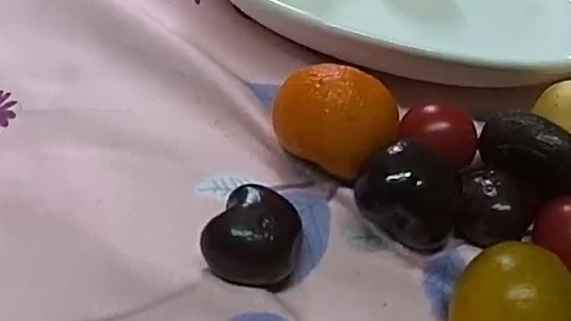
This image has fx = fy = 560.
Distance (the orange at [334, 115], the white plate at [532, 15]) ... 19.8 centimetres
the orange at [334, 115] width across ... 4.1 centimetres
